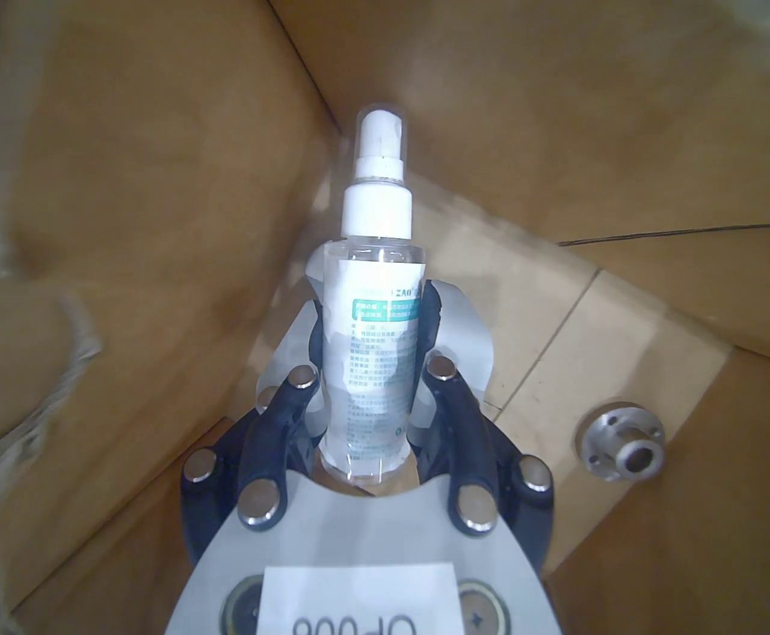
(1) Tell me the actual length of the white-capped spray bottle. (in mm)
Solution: approx. 156 mm
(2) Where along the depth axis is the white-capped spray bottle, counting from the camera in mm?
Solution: approx. 103 mm
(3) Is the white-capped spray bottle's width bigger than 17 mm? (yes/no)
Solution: yes
